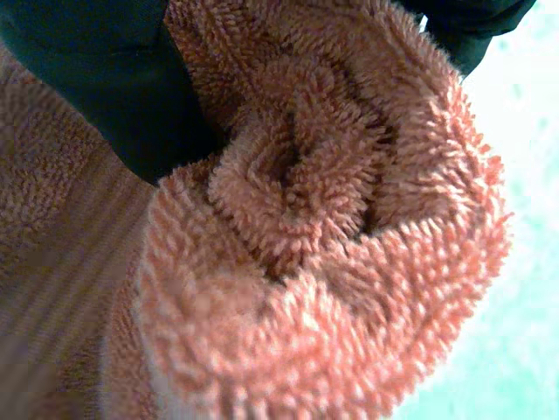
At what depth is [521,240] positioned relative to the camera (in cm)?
49.4
